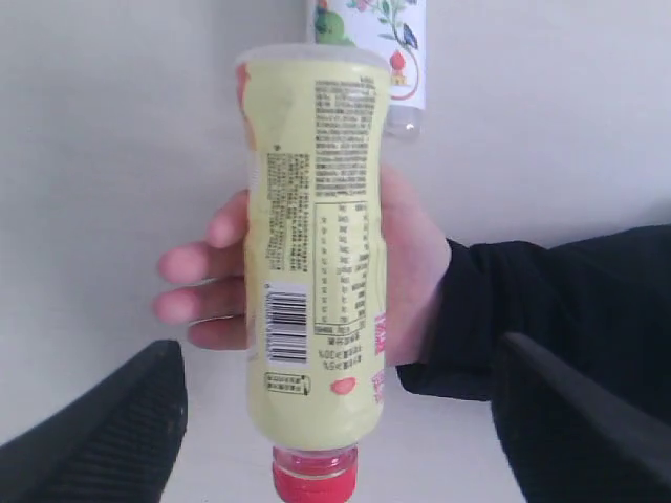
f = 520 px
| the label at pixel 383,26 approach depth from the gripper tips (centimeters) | 18.4 |
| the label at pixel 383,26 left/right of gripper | right |
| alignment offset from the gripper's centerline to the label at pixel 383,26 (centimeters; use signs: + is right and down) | [2.6, -7.9] |
